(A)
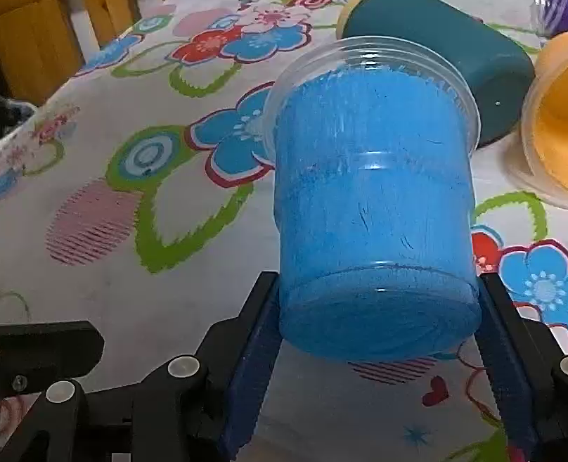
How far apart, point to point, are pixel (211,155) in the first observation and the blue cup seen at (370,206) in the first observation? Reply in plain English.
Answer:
That's roughly 0.147m.
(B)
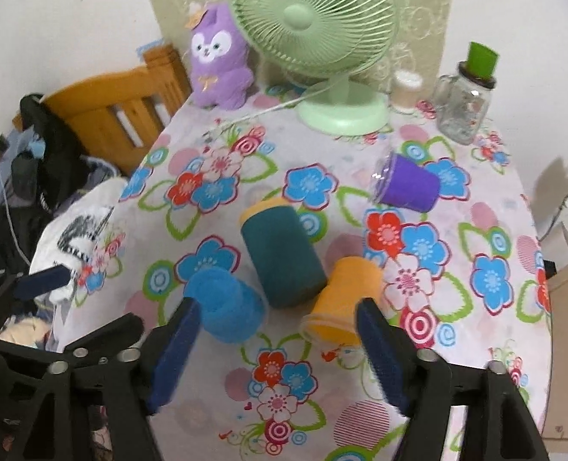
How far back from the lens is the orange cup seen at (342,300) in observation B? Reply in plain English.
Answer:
Somewhere near 0.218m.
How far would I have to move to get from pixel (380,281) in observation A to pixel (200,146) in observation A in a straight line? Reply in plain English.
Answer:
My estimate is 0.170m.
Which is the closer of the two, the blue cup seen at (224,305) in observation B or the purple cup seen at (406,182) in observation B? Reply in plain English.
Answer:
The blue cup is closest.
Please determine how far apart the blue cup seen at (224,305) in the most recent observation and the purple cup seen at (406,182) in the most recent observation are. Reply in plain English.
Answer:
I'd say 0.240m.
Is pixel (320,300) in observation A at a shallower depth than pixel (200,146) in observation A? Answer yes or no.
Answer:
yes
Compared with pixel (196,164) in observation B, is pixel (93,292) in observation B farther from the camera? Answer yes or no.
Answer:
no
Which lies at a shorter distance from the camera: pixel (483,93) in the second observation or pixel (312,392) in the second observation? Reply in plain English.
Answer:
Closer: pixel (312,392) in the second observation
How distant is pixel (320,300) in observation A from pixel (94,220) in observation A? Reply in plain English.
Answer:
Roughly 0.157m in a straight line.
